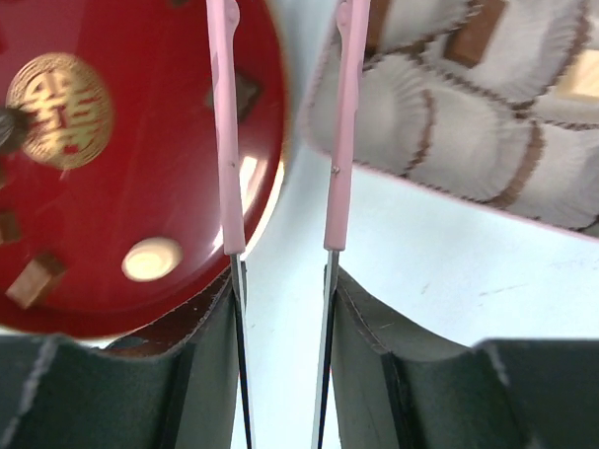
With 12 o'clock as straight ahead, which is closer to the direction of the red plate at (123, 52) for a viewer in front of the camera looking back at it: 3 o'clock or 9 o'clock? 3 o'clock
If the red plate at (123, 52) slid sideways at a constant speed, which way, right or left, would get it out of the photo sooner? left
